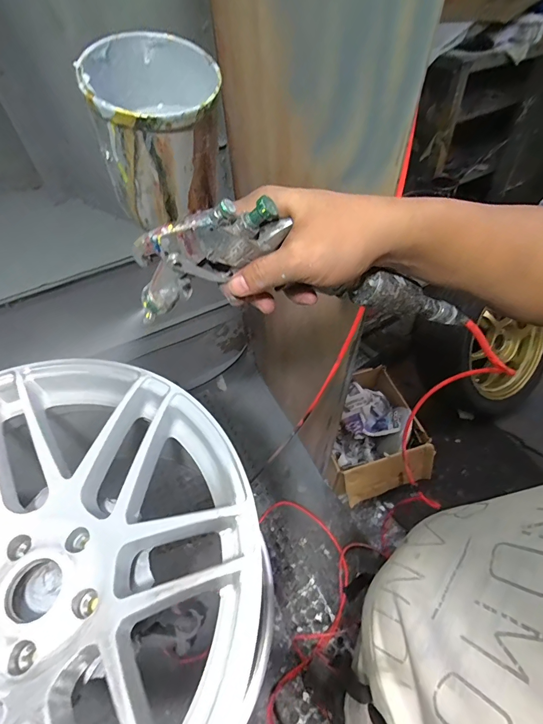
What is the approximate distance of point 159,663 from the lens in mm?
1127

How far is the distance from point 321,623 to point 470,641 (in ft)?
3.60

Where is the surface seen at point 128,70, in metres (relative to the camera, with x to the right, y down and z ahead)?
(-0.091, -0.185, 0.236)

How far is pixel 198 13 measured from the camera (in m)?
0.78

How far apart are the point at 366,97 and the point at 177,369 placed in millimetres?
1309

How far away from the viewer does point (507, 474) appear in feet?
4.73

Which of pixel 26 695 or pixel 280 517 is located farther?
pixel 280 517

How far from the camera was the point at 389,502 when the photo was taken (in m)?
1.35

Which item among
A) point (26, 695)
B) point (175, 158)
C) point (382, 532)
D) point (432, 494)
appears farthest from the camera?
point (432, 494)

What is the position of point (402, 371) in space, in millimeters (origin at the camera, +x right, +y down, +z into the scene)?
(567, 40, 1614)

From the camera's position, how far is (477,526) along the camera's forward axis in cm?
33.7

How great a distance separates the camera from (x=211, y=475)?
1.454ft

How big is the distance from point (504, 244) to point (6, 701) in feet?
1.99

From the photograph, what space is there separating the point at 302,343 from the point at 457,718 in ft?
2.93

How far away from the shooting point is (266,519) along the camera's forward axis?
4.579 ft

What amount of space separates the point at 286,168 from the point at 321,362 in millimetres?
509

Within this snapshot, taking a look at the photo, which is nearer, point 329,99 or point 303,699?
point 329,99

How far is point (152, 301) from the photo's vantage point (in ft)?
1.01

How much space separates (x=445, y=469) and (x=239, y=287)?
1508 mm

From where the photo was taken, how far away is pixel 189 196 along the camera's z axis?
252 mm

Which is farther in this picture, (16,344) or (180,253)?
(16,344)

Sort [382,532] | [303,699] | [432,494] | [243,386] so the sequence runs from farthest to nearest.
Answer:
[243,386] → [432,494] → [382,532] → [303,699]

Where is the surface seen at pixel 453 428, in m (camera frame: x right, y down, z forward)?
(0.743, 0.269, 1.512)
